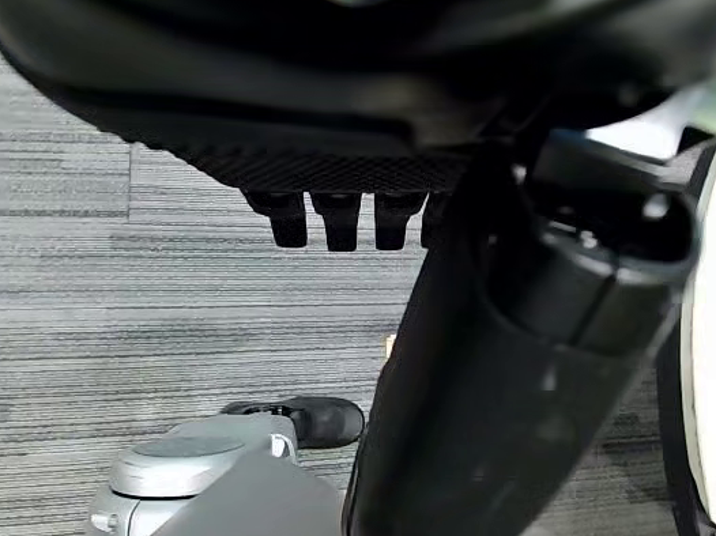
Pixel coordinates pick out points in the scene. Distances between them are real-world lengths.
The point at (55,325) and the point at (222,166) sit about 62 centimetres from each other.
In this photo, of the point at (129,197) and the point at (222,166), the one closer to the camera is the point at (222,166).
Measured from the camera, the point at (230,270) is 60 centimetres away.
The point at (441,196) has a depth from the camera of 11 centimetres.
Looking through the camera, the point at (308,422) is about 53 centimetres away.
